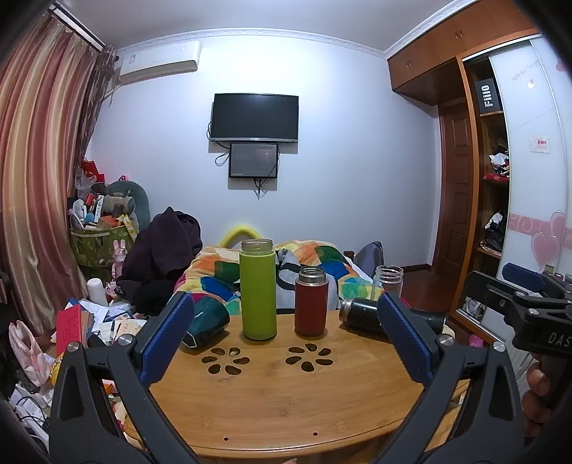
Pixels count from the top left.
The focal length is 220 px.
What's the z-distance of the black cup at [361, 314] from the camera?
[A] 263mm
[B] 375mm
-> B
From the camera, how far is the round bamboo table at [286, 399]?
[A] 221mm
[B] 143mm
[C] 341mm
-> A
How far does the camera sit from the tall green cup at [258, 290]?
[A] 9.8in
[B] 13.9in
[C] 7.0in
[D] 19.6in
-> B
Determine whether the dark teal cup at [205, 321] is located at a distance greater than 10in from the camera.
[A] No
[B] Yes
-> B
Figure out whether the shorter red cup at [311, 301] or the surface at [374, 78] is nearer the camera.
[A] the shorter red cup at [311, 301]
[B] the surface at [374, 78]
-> A
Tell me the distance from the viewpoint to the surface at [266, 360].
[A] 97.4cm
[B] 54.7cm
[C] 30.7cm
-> C
